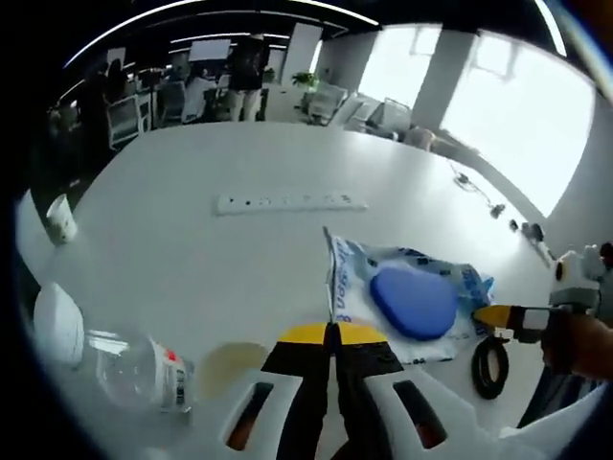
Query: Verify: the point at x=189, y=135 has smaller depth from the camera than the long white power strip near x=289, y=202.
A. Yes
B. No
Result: B. No
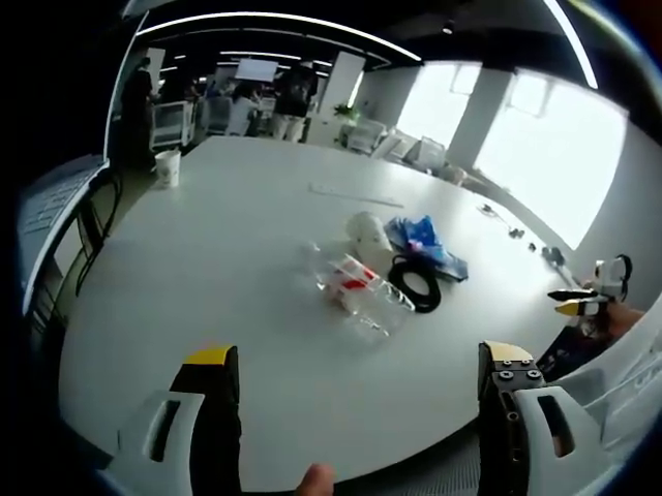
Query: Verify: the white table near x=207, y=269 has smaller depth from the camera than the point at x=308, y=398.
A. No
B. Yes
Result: A. No
